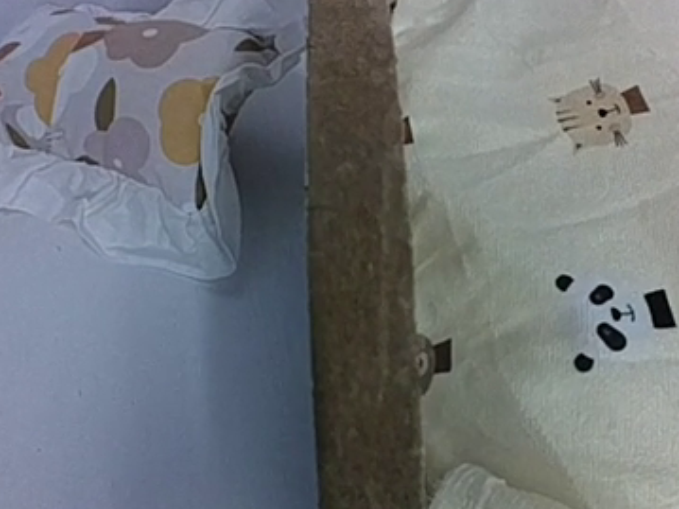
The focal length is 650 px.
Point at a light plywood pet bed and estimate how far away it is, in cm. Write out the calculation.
Pixel: (362, 260)
Edges: (311, 304), (413, 299)
Apparent size = sqrt((413 - 311)^2 + (304 - 299)^2) = 102 px
True size ≈ 1.2 cm
Depth = focal length * true size / apparent size = 650 * 1.2 / 102 = 7.6 cm
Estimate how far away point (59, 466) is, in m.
0.31
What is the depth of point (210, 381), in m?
0.35
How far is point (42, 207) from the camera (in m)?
0.40
